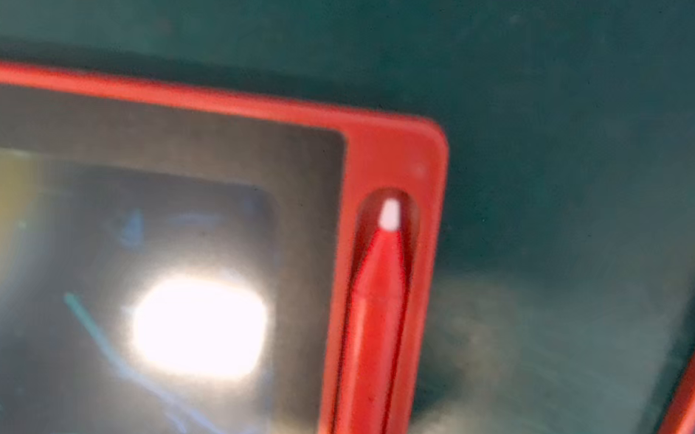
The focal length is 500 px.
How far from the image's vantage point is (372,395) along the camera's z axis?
8.2 centimetres

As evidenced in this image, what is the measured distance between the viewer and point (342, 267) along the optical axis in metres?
0.079

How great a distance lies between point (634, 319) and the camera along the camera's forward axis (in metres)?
0.085

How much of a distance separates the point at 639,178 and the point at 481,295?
0.030 m

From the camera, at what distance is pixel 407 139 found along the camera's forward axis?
0.073m

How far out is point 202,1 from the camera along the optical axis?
7.2 centimetres

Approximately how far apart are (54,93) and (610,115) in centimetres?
8.2

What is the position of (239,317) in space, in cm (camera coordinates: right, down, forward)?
(-1.8, 1.6, 8.4)

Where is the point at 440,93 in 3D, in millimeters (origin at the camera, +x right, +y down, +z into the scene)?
(14, -17, 74)

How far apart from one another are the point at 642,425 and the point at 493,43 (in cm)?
7.3

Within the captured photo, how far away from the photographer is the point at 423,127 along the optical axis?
0.239ft

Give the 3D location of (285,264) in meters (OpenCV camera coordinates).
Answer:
(-0.010, 0.007, 0.080)

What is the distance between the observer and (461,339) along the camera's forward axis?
0.088m

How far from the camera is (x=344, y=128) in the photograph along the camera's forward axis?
7.3 cm

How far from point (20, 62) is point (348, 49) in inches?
1.91

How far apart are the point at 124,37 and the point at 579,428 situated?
0.330 feet

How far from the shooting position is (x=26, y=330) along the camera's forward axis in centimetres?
8.8

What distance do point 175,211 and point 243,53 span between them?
0.082 ft
